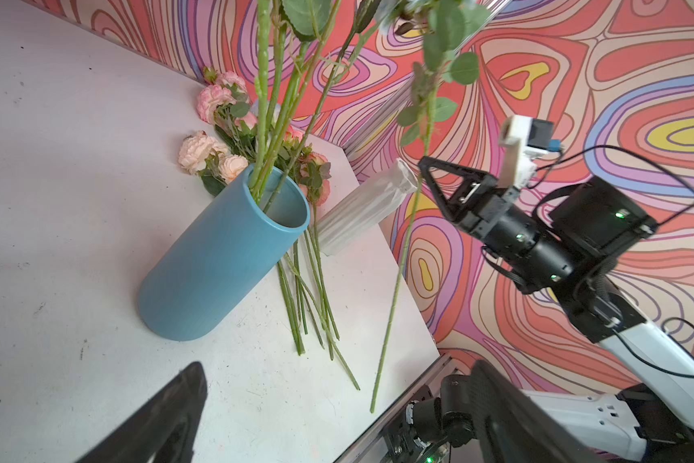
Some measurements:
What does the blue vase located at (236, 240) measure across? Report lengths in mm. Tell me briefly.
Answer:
Looks like 78 mm.
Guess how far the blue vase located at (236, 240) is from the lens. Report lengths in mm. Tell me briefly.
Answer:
Somewhere near 222 mm.
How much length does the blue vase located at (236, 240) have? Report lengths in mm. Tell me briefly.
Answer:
My estimate is 217 mm.
